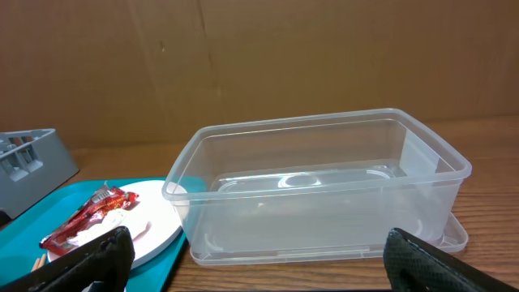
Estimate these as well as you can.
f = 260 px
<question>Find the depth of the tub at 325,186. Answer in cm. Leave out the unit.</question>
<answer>25.1</answer>
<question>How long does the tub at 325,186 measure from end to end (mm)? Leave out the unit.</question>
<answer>296</answer>
